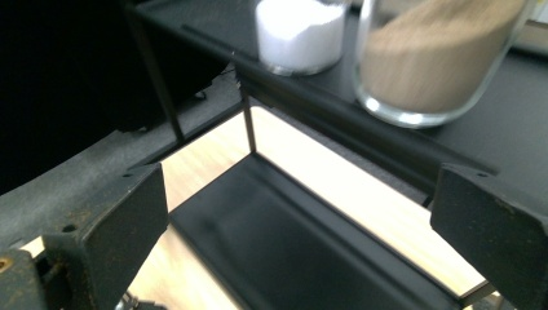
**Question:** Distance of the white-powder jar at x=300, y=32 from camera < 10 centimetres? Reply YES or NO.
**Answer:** NO

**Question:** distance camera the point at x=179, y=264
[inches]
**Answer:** 16.0 inches

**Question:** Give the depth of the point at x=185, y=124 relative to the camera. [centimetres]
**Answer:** 149.3 centimetres

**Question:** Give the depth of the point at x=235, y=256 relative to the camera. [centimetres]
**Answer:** 40.2 centimetres

